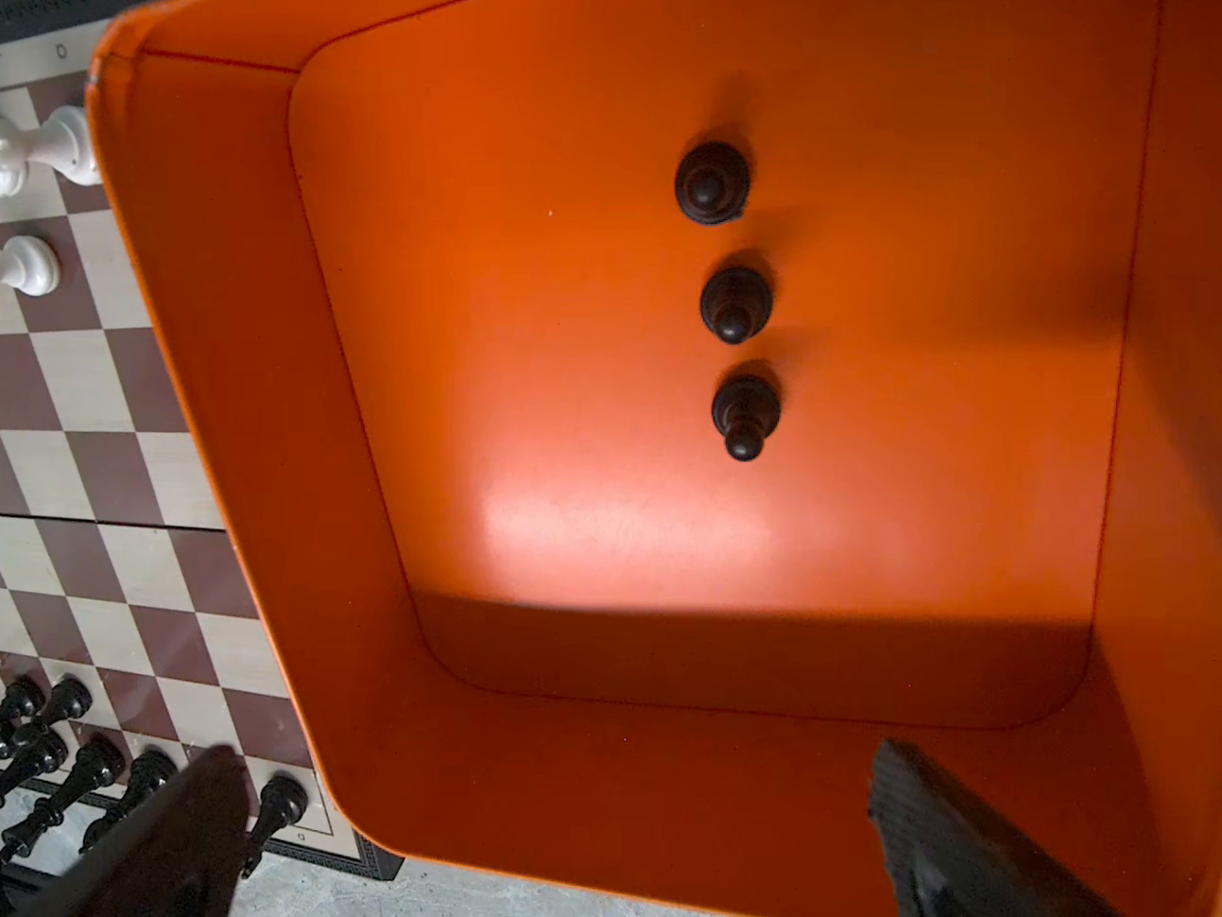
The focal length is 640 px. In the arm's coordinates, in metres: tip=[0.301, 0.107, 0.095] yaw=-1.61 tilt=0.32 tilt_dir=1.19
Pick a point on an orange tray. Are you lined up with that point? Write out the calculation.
Orange tray: at (230, 407)
Going straight down, the gripper lands at: (645, 502)
Offset right in the image ≈ -0.085 m
Offset up in the image ≈ 0.033 m
Image right, in the arm's axes = (cos(yaw), sin(yaw)) = (cos(-1.61), sin(-1.61)) = (-0.039, -0.999)
Image up, in the arm's axes = (-sin(yaw), cos(yaw)) = (0.999, -0.039)
Move = offset right × image right + offset up × image up = -0.085 × (-0.039, -0.999) + 0.033 × (0.999, -0.039) = (0.036, 0.084) m
Goal = tip + move = (0.301, 0.107) + (0.036, 0.084) = (0.337, 0.191) m
Length of the move = √(0.036² + 0.084²) = 0.091 m
Lined up (within 0.02 m)? 0.091 ≥ 0.02, so no
